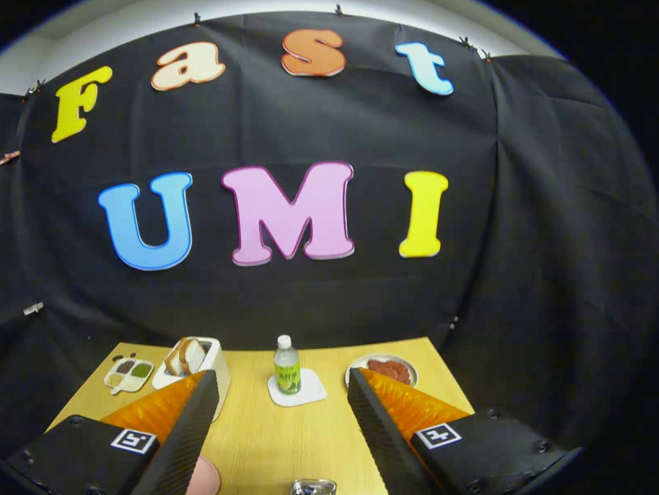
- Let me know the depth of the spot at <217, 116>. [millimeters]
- About 627 mm.
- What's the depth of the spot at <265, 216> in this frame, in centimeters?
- About 73.3 cm.
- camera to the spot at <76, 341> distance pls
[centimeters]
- About 69.5 cm.
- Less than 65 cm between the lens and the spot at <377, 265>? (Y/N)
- N.
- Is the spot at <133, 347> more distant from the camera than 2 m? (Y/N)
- N.
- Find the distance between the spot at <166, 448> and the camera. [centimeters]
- About 5.3 cm.
